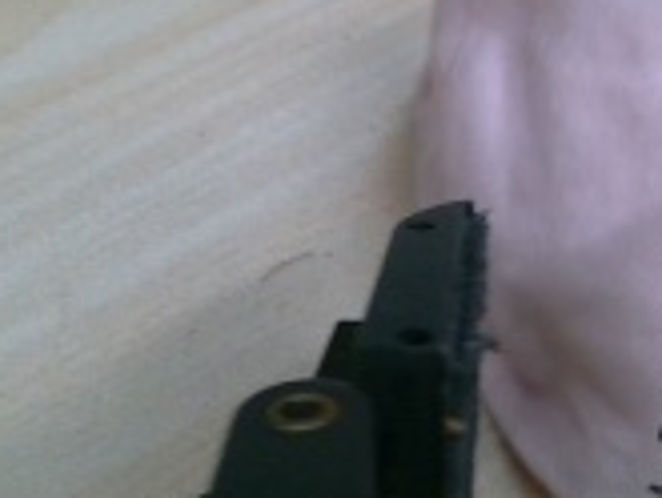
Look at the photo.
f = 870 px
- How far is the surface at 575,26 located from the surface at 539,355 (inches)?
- About 2 in.
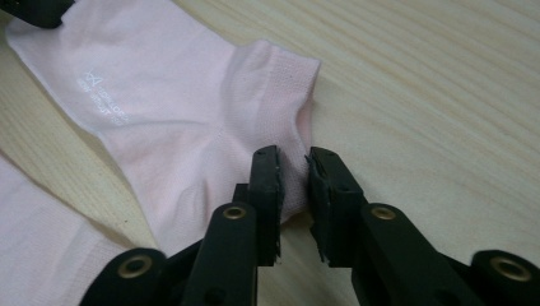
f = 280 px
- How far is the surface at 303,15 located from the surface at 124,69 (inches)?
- About 4 in.
